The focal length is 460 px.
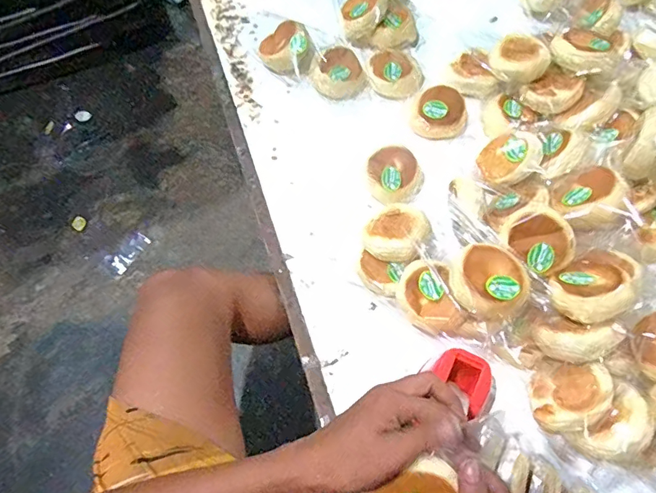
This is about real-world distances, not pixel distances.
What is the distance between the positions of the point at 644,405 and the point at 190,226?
0.863m

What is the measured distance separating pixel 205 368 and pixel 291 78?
51.9cm

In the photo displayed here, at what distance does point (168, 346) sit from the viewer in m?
0.515

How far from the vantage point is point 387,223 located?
66.3 centimetres

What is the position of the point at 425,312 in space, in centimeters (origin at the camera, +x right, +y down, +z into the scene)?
(12.4, 8.4, 59.0)

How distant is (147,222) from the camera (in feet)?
3.478

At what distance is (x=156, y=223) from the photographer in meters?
1.059

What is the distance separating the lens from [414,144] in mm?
758

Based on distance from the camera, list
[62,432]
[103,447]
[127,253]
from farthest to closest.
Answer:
[127,253] > [62,432] > [103,447]

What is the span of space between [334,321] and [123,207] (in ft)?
2.192

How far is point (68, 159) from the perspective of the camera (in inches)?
44.86

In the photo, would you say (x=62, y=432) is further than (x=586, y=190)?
Yes

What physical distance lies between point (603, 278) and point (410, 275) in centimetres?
22.9

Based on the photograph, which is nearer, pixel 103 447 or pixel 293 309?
pixel 103 447

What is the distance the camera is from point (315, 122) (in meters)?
0.789

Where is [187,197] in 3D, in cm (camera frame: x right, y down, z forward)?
(-32.8, -11.4, 107.5)

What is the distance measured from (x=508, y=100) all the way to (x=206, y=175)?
675 mm

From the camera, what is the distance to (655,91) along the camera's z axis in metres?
0.704

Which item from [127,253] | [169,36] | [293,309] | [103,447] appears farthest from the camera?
[169,36]

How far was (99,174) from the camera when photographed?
1138 mm

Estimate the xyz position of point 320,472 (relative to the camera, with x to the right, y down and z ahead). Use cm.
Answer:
(-0.5, 17.0, 34.8)

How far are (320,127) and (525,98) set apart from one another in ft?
1.097

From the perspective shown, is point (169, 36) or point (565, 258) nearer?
point (565, 258)
